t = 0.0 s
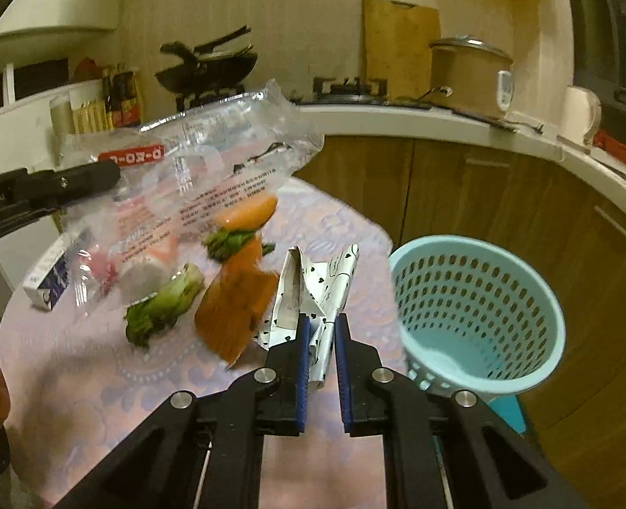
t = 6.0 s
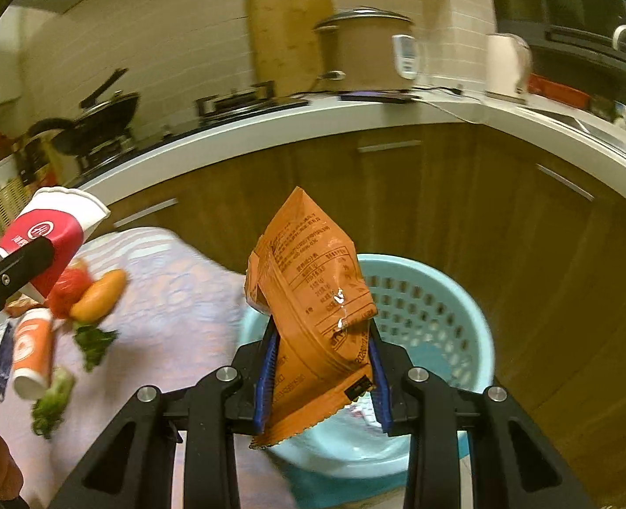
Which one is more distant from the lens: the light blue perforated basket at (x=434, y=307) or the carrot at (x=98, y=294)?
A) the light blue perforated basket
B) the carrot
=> A
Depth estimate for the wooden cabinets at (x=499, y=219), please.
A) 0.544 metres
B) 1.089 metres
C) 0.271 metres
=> A
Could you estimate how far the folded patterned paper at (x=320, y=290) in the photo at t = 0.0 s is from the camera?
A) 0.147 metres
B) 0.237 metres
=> A
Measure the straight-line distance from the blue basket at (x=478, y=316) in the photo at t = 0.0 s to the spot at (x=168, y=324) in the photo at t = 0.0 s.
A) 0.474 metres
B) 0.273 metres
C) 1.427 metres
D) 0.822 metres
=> A
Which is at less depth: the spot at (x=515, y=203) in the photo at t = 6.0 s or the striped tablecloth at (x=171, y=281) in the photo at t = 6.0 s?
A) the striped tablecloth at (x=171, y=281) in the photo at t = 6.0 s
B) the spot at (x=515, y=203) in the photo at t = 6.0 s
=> A
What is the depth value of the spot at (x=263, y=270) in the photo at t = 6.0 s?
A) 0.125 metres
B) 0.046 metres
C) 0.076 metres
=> A
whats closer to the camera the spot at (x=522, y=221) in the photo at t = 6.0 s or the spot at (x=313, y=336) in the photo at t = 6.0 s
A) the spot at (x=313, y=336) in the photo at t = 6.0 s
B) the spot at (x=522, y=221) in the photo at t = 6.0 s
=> A
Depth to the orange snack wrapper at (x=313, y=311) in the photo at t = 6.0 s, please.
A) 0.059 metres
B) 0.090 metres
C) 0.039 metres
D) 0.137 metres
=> B
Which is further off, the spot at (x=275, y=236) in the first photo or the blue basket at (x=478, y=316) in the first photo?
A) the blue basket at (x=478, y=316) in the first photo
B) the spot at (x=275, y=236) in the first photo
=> A
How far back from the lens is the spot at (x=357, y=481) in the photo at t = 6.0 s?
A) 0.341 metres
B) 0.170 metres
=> B
